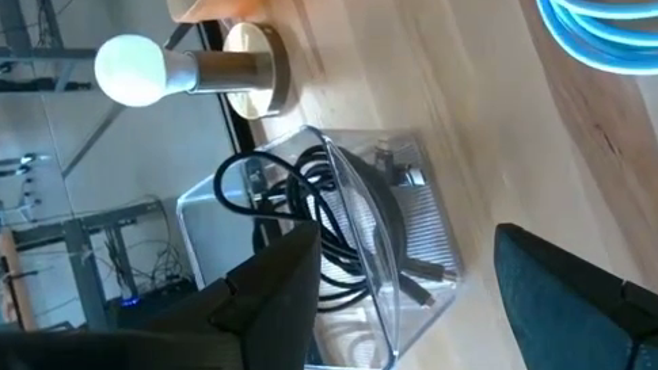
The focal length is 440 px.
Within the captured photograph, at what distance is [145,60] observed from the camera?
1.221 feet

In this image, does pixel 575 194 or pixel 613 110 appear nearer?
pixel 613 110

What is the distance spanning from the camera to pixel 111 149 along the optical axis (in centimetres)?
350.1

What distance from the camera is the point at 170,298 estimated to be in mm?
2743

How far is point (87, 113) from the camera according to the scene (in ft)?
12.012

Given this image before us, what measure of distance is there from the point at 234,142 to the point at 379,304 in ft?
1.007

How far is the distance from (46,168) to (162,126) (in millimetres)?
1625

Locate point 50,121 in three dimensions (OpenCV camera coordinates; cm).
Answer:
(-234.7, -54.5, 393.6)

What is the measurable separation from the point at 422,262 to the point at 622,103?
0.161m

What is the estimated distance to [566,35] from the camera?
0.224 meters

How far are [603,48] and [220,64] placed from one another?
32.0 centimetres

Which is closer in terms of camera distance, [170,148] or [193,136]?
[193,136]

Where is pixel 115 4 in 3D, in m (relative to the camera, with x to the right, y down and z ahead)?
(-1.415, -1.210, 3.040)

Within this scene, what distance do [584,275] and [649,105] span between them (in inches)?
7.64

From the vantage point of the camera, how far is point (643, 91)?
21.3 centimetres

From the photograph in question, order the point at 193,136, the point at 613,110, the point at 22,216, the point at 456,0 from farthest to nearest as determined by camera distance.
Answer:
1. the point at 22,216
2. the point at 193,136
3. the point at 456,0
4. the point at 613,110

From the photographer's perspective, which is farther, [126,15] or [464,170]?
[126,15]

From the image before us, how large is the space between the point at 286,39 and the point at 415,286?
26.8 centimetres

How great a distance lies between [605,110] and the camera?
0.228 m

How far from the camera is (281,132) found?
17.95 inches

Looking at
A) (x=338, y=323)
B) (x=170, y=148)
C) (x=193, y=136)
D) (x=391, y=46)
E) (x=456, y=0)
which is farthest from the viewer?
(x=170, y=148)

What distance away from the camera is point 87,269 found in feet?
9.400

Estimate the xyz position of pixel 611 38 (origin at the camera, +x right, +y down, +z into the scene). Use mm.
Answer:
(142, -74, 205)
